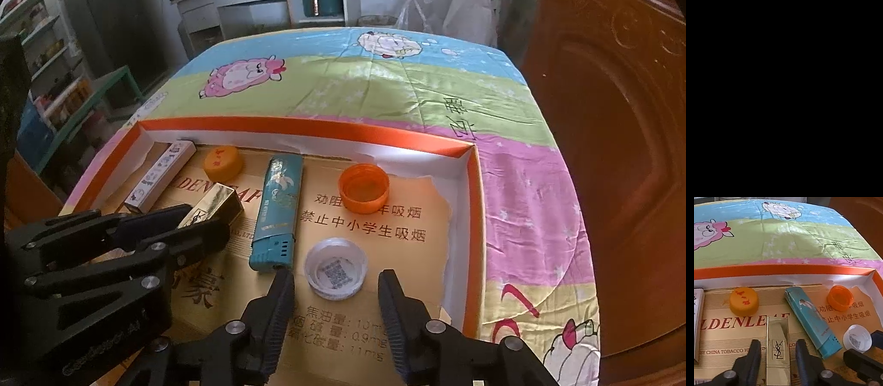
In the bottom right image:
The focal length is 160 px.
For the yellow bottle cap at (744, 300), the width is 2.9 cm.
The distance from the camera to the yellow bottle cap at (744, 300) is 14.7 cm.
